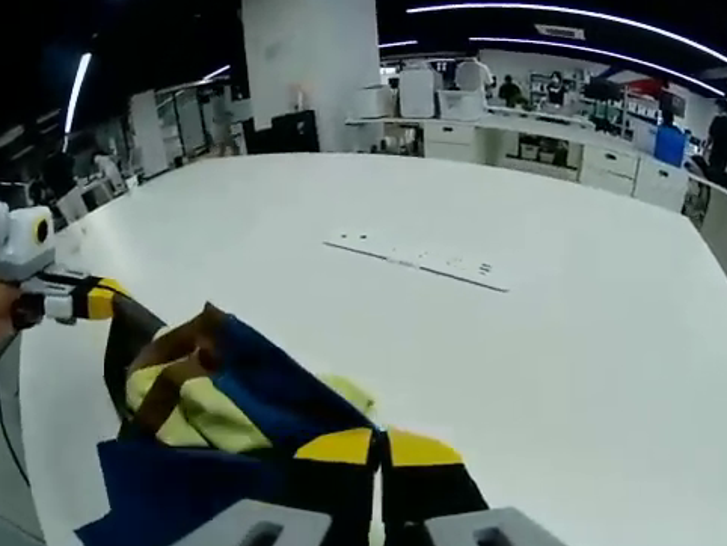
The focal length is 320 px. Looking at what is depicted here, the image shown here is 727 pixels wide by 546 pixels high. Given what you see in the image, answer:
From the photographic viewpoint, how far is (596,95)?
3.479m

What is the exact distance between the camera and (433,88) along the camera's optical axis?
6.379 ft

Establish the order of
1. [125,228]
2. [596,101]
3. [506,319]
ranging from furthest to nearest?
[596,101] > [125,228] > [506,319]

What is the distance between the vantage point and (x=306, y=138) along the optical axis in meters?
2.425

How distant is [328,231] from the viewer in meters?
0.553

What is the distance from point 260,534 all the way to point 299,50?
9.726 ft

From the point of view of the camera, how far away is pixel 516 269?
402 mm

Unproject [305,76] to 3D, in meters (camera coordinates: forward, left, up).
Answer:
(2.297, 0.500, 1.667)

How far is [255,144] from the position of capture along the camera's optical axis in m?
2.701

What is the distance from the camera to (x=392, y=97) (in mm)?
2293

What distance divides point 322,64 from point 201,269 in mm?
2490

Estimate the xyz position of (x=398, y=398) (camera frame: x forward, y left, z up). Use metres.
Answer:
(0.252, -0.029, -0.106)

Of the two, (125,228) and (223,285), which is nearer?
(223,285)

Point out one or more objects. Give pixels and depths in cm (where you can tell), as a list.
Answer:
- thin marked strip (421, 260): 44.1 cm
- garment (231, 406)
- white pillar (314, 52): 215.4 cm

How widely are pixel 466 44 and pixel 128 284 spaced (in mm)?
6241

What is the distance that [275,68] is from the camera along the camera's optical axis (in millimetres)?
2390

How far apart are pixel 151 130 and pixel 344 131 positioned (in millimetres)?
4222

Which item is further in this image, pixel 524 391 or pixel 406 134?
pixel 406 134
